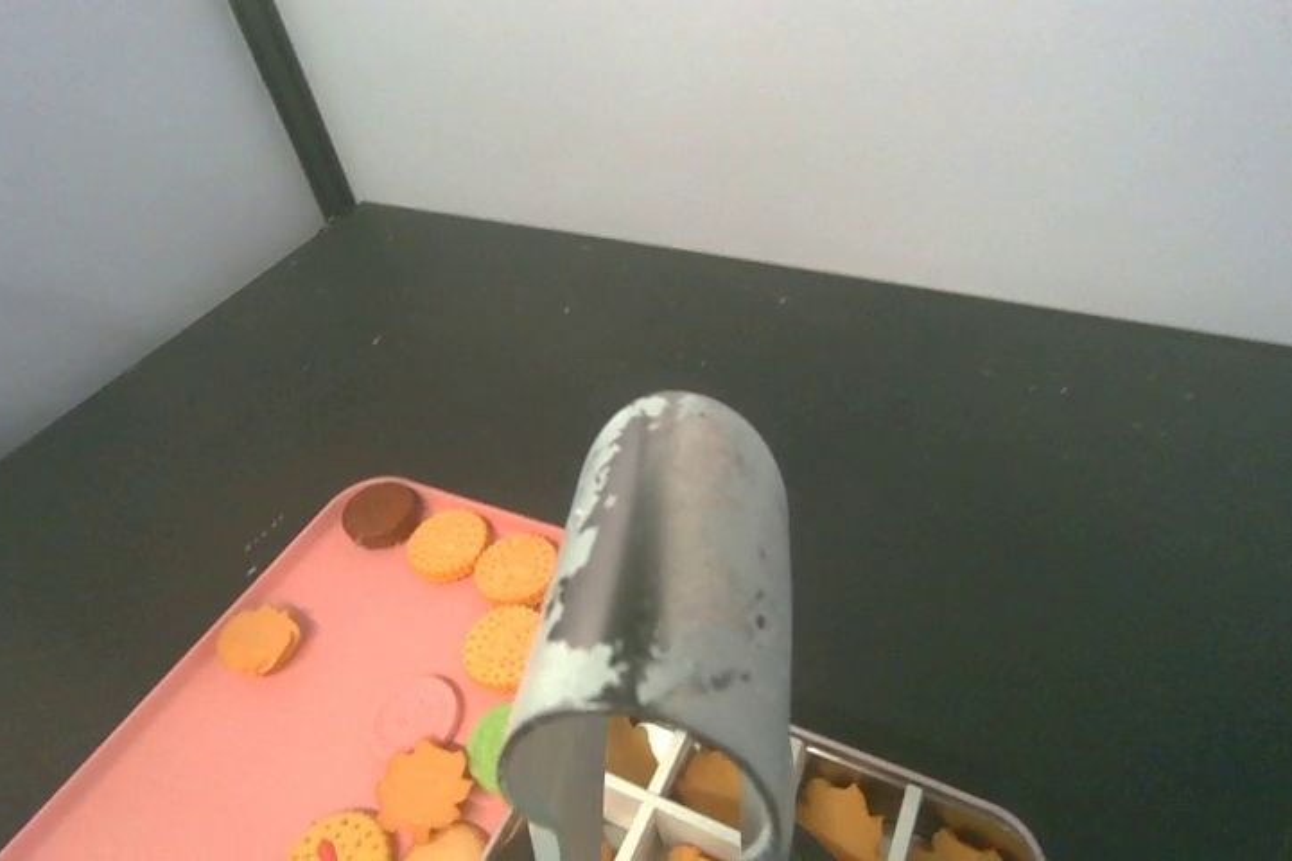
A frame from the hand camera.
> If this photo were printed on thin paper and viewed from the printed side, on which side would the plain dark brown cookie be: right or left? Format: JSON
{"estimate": "left"}
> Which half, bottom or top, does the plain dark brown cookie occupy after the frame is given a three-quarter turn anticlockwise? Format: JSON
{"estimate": "top"}
